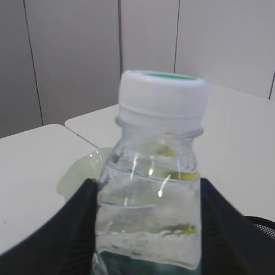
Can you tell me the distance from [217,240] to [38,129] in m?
0.68

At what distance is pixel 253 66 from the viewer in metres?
0.91

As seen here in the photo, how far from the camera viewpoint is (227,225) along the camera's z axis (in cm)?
8.0

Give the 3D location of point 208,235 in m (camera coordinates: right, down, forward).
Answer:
(0.023, 0.031, 0.090)

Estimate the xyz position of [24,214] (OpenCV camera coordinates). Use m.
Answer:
(-0.176, 0.120, 0.453)

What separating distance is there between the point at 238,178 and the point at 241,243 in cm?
49.3

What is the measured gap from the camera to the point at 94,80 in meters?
1.36

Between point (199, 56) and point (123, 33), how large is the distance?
0.45 m

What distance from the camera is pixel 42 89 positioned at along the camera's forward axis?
1.24 m

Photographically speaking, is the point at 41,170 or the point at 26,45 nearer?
the point at 41,170

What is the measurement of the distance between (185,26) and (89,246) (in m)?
1.07

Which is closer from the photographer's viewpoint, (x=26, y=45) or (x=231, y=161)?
(x=231, y=161)

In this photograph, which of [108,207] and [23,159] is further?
[23,159]

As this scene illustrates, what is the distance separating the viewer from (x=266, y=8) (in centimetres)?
81.8

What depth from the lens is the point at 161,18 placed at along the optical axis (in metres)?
1.12

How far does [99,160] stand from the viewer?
1.622 ft

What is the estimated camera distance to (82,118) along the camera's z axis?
778 millimetres

